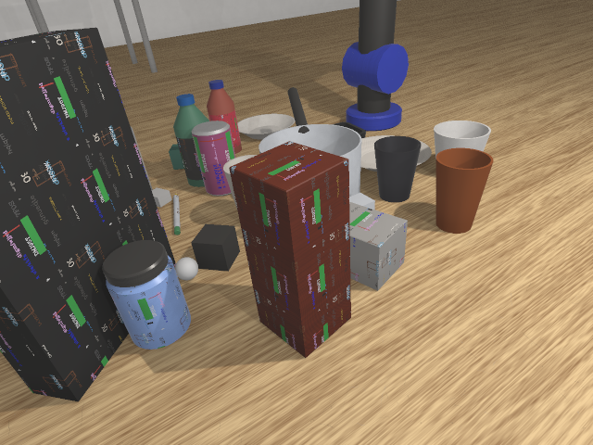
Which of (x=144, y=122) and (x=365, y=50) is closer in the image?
(x=365, y=50)

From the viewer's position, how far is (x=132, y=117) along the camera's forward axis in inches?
47.09

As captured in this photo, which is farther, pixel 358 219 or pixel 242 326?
pixel 358 219

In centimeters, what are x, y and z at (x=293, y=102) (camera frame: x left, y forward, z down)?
(0.7, 77.5, -24.4)

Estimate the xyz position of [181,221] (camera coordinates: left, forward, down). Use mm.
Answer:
(193, 638, -2)

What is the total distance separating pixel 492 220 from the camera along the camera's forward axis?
0.562 metres

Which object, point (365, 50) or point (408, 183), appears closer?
point (408, 183)

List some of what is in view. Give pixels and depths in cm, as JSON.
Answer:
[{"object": "pen", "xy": [176, 215], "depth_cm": 63.6}, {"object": "block", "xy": [161, 197], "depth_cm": 68.1}, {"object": "can", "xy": [214, 155], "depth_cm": 65.3}]

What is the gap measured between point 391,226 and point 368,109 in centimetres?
53.6

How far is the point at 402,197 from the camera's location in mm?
622

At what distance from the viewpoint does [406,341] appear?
15.54 inches

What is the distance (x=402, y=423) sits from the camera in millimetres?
325

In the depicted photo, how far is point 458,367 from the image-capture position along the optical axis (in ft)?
1.196

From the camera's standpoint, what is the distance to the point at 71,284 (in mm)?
353

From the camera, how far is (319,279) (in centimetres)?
35.5

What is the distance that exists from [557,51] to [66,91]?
5.603 ft

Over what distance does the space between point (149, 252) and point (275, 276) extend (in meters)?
0.134

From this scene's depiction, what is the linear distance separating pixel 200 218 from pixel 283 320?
0.311 meters
